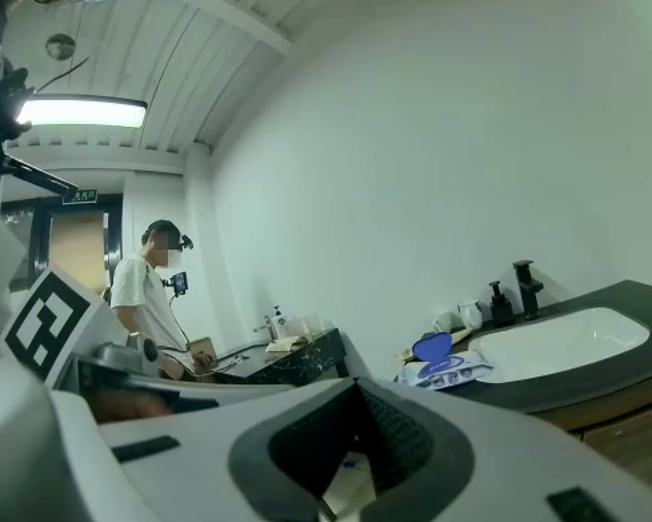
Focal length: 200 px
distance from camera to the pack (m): 0.315
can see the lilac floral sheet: NO
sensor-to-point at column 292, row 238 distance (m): 1.114
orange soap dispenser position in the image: no orange soap dispenser in view
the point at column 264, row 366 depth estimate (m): 0.626
